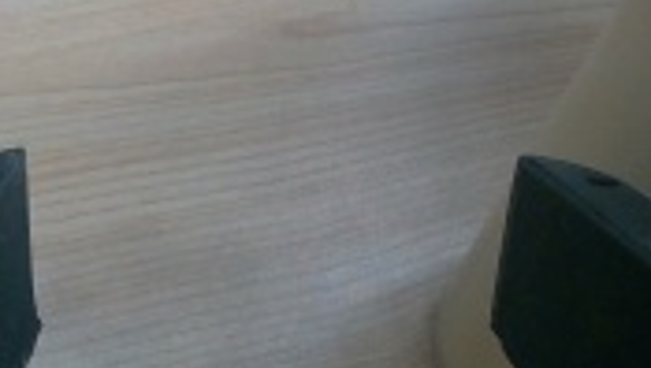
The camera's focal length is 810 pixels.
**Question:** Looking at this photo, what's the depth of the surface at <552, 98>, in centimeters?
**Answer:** 21.2cm

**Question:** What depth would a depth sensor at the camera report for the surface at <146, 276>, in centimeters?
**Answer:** 15.2cm

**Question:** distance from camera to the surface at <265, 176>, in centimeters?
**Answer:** 17.5cm

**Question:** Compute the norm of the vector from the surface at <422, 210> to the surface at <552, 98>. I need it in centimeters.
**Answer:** 5.5cm

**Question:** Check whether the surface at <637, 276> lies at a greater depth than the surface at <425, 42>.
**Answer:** No

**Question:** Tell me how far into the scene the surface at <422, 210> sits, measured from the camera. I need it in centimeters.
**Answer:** 18.0cm

